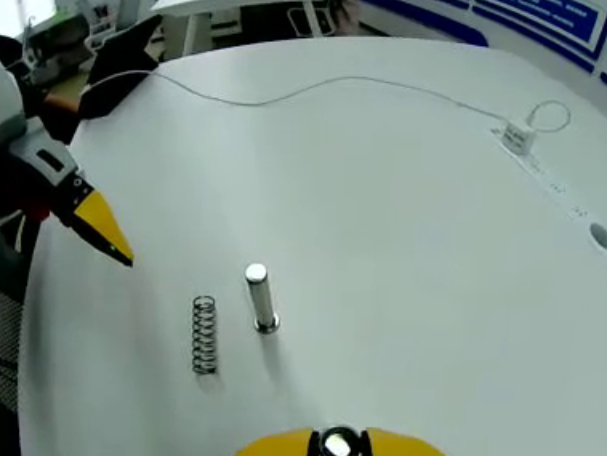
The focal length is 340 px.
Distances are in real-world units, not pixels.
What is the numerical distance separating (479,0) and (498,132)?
2.49m

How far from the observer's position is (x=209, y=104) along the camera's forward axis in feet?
1.48

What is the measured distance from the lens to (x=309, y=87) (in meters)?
0.48

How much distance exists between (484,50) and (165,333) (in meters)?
1.04

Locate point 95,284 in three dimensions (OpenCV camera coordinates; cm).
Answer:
(-17.7, 4.1, 24.4)

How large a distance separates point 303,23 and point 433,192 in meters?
2.19

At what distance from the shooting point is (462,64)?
641 millimetres

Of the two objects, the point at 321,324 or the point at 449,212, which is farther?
the point at 449,212

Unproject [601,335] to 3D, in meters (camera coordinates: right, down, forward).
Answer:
(0.259, 0.086, 0.198)

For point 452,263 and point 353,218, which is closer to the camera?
point 452,263

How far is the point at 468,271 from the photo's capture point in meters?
0.25

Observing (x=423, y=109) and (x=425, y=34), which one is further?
(x=425, y=34)

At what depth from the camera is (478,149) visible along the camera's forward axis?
0.38m

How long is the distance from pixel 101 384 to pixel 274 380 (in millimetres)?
125

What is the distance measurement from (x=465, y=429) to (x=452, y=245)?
0.15 metres

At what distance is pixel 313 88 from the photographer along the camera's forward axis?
18.92 inches

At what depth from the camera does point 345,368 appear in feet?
0.65

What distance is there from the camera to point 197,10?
1592 millimetres

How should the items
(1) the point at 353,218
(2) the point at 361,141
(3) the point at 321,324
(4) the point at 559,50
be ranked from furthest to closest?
(4) the point at 559,50
(2) the point at 361,141
(1) the point at 353,218
(3) the point at 321,324

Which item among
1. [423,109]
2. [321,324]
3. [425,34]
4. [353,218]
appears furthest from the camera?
[425,34]

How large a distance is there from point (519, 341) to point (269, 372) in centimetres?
18.3

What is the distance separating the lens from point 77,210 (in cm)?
16.6

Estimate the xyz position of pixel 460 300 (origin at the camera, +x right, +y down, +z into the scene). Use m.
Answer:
(0.118, 0.053, 0.230)
